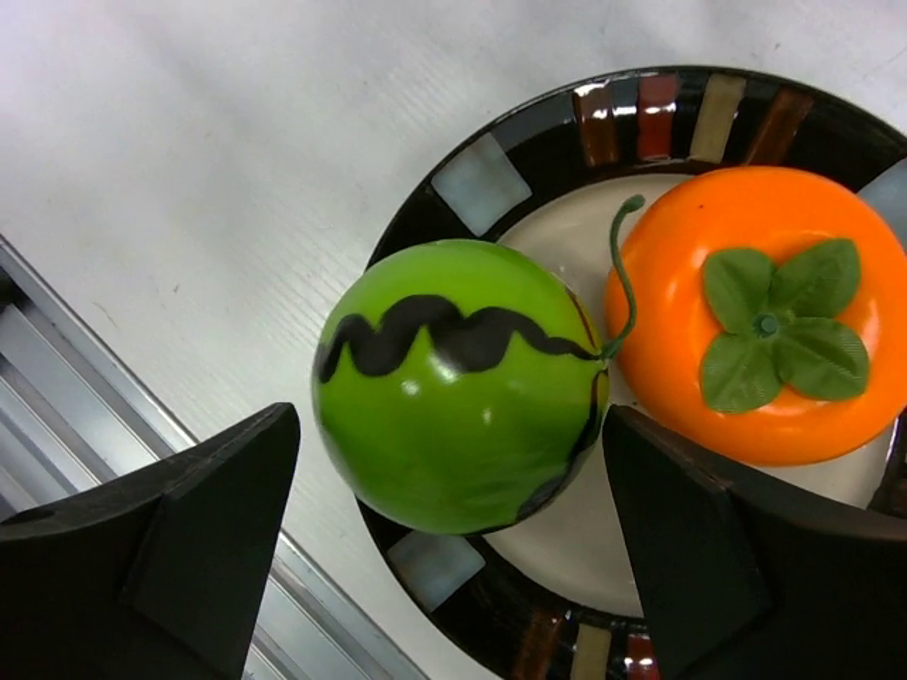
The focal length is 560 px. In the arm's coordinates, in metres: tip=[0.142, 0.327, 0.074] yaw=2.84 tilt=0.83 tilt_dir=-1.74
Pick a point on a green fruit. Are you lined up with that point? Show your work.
Green fruit: at (440, 427)
Spot straight below the gripper: (448, 415)
Error right in the image ≈ 0.004 m
Error up in the image ≈ 0.002 m
Image right, in the arm's axes = (cos(yaw), sin(yaw)) = (cos(2.84), sin(2.84)) = (-0.955, 0.297)
Image up, in the arm's axes = (-sin(yaw), cos(yaw)) = (-0.297, -0.955)
Move = error right × image right + error up × image up = 0.004 × (-0.955, 0.297) + 0.002 × (-0.297, -0.955) = (-0.004, -0.001) m
New position = tip + move = (0.142, 0.327) + (-0.004, -0.001) = (0.138, 0.326) m
Distance to move = √((-0.004)² + (-0.001)²) = 0.004 m
Lined up (within 0.02 m)? 0.004 < 0.02, so yes
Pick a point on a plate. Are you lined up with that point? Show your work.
Plate: at (475, 182)
Spot straight below the gripper: (448, 415)
Error right in the image ≈ 0.002 m
Error up in the image ≈ 0.073 m
Image right, in the arm's axes = (cos(yaw), sin(yaw)) = (cos(2.84), sin(2.84)) = (-0.955, 0.297)
Image up, in the arm's axes = (-sin(yaw), cos(yaw)) = (-0.297, -0.955)
Move = error right × image right + error up × image up = 0.002 × (-0.955, 0.297) + 0.073 × (-0.297, -0.955) = (-0.024, -0.069) m
New position = tip + move = (0.142, 0.327) + (-0.024, -0.069) = (0.118, 0.258) m
Distance to move = √((-0.024)² + (-0.069)²) = 0.073 m
Lined up (within 0.02 m)? 0.073 ≥ 0.02, so no
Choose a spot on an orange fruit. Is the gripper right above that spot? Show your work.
Orange fruit: at (737, 411)
Spot straight below the gripper: (448, 415)
Error right in the image ≈ 0.075 m
Error up in the image ≈ 0.001 m
Image right, in the arm's axes = (cos(yaw), sin(yaw)) = (cos(2.84), sin(2.84)) = (-0.955, 0.297)
Image up, in the arm's axes = (-sin(yaw), cos(yaw)) = (-0.297, -0.955)
Move = error right × image right + error up × image up = 0.075 × (-0.955, 0.297) + 0.001 × (-0.297, -0.955) = (-0.072, 0.021) m
New position = tip + move = (0.142, 0.327) + (-0.072, 0.021) = (0.070, 0.348) m
Distance to move = √((-0.072)² + 0.021²) = 0.075 m
Lined up (within 0.02 m)? 0.075 ≥ 0.02, so no
